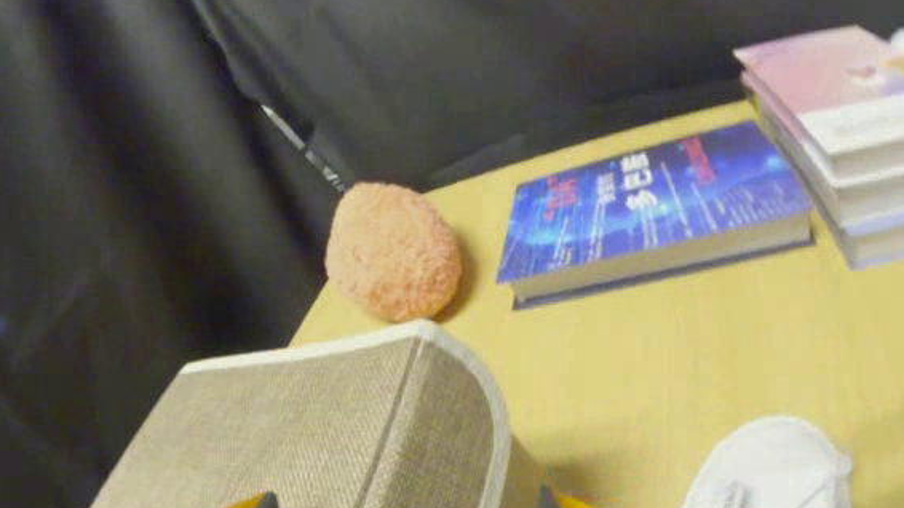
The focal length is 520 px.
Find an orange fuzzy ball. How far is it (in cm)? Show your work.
Location: (395, 254)
Edge pixels: (330, 239), (461, 268)
Size in pixels = √((461 − 330)² + (268 − 239)²) = 134 px
Real size ≈ 11.0 cm
Distance = focal length × real size / size in pixels = 520 × 11.0 / 134 = 42.7 cm
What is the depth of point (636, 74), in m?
0.540
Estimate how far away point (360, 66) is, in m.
0.650
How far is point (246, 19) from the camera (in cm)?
62.4
